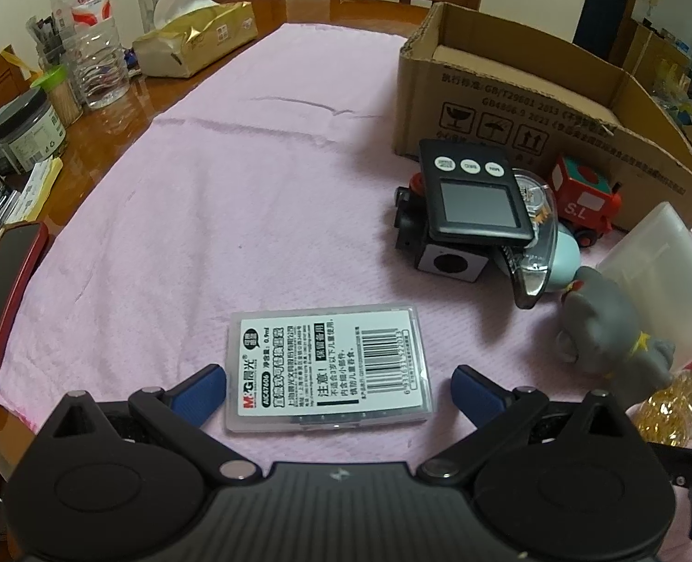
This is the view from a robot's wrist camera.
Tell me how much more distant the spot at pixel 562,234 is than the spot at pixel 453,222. Approx. 0.023m.
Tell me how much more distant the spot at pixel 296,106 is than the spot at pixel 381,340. Approx. 0.114m.
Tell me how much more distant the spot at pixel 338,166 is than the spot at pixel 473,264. Approx. 0.058m.
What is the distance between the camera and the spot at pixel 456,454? Approx. 0.064m.
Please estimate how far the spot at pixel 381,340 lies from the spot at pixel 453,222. Approx. 0.062m.
